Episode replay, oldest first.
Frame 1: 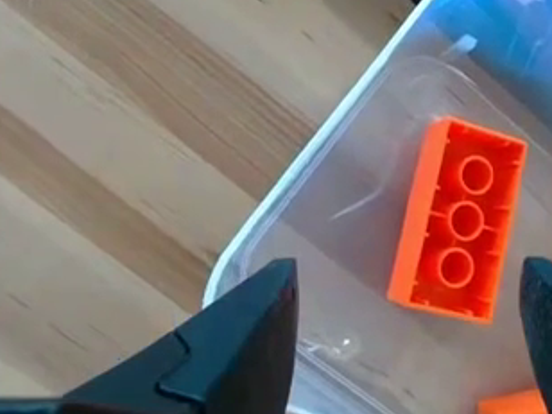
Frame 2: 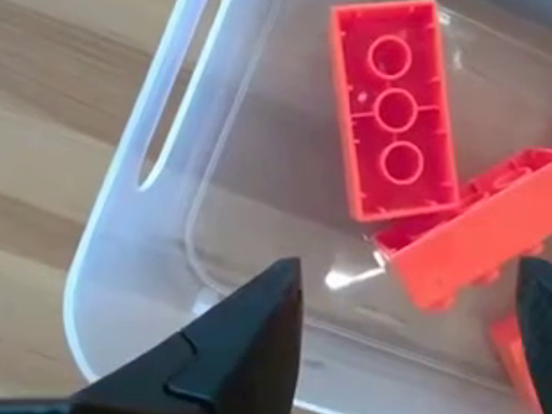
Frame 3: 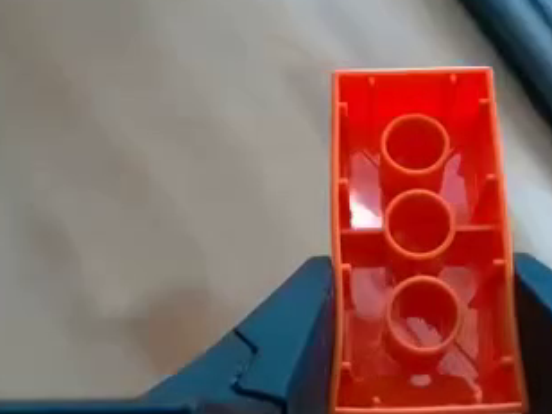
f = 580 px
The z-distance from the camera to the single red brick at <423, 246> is 102 mm.
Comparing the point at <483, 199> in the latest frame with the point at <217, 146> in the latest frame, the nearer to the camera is the point at <483, 199> in the latest frame.
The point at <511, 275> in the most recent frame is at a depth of 91 mm.
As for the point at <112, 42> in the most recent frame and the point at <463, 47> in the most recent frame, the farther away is the point at <463, 47> in the most recent frame.
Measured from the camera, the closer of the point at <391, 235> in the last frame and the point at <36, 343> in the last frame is the point at <391, 235> in the last frame.
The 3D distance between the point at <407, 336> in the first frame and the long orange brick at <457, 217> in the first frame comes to 52 mm.
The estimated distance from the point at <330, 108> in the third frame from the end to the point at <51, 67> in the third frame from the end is 96 mm.
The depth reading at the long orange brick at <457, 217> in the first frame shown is 196 mm.
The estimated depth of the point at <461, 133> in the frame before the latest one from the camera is 198 mm.
